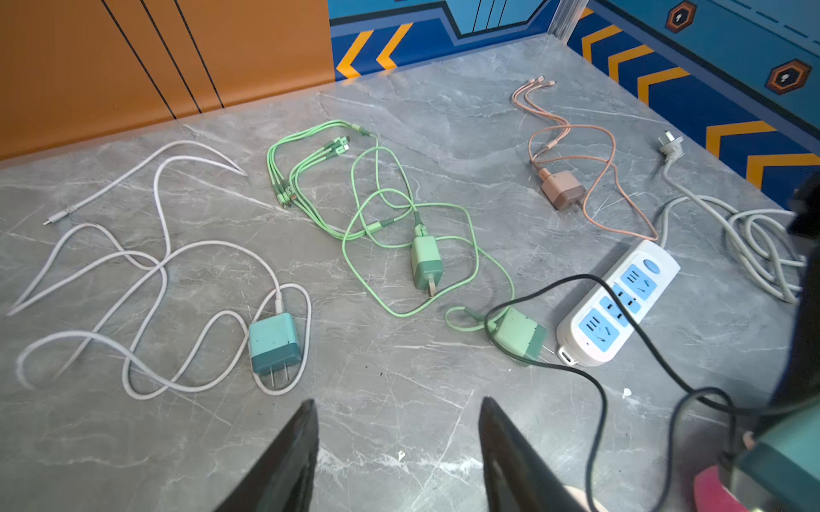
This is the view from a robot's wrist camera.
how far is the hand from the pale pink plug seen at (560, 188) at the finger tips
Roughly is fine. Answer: About 16 in.
